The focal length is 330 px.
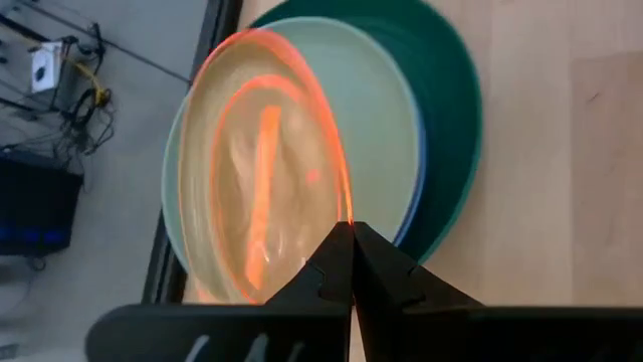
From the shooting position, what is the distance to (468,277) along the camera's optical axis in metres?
0.20

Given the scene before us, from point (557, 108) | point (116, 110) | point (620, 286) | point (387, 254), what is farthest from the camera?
point (116, 110)

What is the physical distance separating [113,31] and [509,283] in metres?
3.09

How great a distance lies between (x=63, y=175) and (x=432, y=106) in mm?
2558

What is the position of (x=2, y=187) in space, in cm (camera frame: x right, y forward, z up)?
(-179.5, 179.7, -1.7)

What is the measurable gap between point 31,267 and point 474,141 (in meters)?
3.03

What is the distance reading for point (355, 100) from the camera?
19.8cm

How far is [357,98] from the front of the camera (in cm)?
19.7

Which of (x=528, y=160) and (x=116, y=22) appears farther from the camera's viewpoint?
(x=116, y=22)

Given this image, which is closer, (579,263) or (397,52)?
(579,263)

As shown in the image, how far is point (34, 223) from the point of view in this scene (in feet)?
6.33

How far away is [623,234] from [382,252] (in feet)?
0.57

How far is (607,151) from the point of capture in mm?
184

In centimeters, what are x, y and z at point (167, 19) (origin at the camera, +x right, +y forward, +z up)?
(-104.9, 215.2, 110.0)

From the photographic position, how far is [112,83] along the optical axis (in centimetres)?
229.4

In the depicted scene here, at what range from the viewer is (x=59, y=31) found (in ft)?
9.04

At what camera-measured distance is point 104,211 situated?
2012mm

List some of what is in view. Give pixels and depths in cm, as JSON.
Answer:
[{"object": "mint plate", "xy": [387, 131], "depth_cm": 18.4}]
